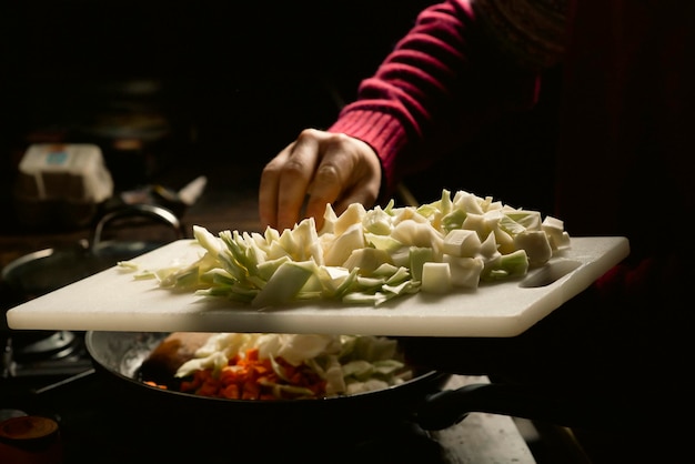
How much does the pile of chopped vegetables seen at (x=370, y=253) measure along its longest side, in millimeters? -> 355 millimeters.
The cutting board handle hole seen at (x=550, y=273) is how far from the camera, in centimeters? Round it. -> 96 centimeters.
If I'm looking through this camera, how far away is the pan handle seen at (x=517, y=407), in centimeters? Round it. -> 88 centimeters.
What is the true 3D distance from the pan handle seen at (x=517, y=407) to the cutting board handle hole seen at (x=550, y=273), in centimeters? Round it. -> 13 centimeters.
